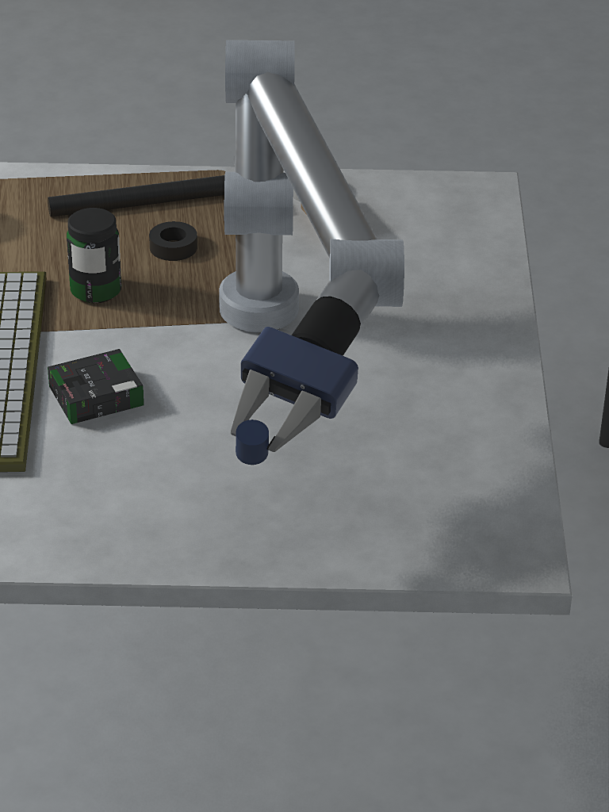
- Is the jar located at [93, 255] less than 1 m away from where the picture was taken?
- nope
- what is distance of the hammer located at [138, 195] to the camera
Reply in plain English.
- The hammer located at [138, 195] is at a depth of 2.55 m.
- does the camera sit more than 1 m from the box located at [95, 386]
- yep
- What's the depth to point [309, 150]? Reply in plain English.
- Point [309, 150] appears at a camera distance of 2.20 m.
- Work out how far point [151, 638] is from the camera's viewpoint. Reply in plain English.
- Looking through the camera, point [151, 638] is about 3.19 m away.
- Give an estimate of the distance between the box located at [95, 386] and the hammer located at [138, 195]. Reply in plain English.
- The estimated distance from the hammer located at [138, 195] to the box located at [95, 386] is 0.40 m.
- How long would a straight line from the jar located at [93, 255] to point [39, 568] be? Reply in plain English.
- distance from the jar located at [93, 255] to point [39, 568] is roughly 0.46 m
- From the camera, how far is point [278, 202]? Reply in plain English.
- The estimated depth of point [278, 202] from the camera is 2.26 m.
